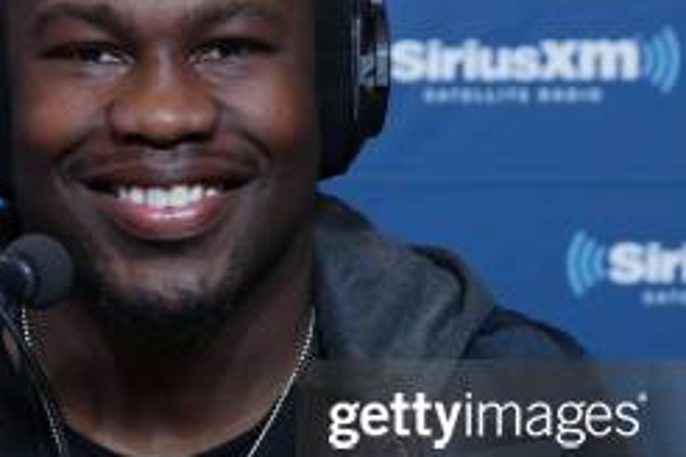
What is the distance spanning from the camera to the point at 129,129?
93 centimetres

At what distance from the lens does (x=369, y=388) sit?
3.30 ft

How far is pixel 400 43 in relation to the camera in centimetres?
166

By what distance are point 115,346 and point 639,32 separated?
0.84m

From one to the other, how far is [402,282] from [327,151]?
0.32 ft

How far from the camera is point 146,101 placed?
93 centimetres

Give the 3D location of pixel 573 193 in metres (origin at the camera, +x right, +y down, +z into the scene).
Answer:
(0.22, -0.03, 1.70)

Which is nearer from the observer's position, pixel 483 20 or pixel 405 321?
pixel 405 321

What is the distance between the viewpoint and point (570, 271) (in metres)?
1.71

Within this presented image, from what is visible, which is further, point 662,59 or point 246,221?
point 662,59

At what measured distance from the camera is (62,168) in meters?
0.95

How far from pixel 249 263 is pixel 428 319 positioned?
4.8 inches

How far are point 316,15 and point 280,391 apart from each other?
230 mm

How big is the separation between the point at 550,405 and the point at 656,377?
1.98 ft

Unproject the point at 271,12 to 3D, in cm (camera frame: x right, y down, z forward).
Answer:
(-4, -12, 97)

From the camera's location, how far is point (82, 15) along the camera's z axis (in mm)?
945

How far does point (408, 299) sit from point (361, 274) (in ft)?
0.11

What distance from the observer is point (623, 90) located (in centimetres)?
170

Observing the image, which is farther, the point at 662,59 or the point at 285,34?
the point at 662,59

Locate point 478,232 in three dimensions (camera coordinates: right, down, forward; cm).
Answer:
(13, 0, 169)

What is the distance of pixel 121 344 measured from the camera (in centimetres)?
102
